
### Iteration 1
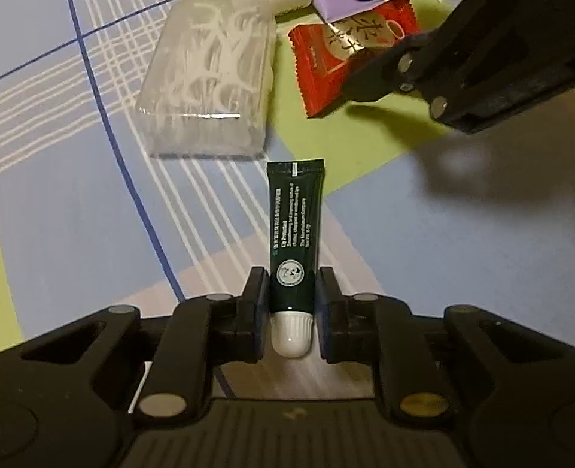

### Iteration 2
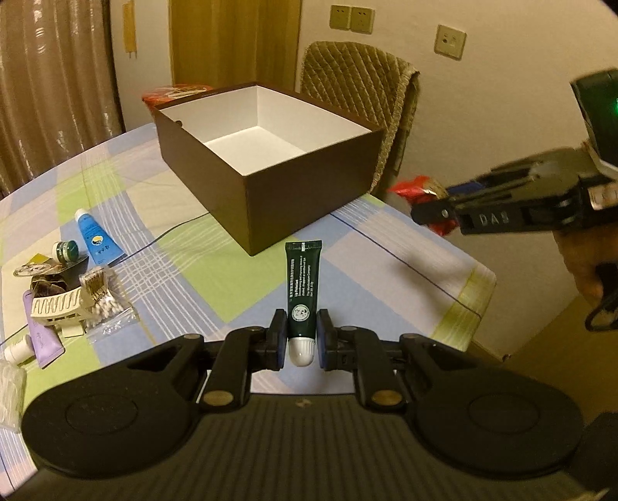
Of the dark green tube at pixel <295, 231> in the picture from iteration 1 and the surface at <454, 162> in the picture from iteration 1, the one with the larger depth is the surface at <454, 162> in the picture from iteration 1.
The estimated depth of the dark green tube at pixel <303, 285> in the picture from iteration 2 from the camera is 14.1 cm.
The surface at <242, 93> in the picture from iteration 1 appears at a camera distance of 18.4 cm.
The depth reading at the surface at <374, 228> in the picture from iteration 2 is 40.2 cm.
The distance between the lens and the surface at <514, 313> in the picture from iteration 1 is 16.6 cm.
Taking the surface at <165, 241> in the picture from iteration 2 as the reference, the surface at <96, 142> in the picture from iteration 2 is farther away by 81.0 cm.
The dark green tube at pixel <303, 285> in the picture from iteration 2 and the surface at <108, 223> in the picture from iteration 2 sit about 38.5 cm from each other.
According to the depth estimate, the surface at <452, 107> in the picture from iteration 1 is 13.0 cm from the camera.
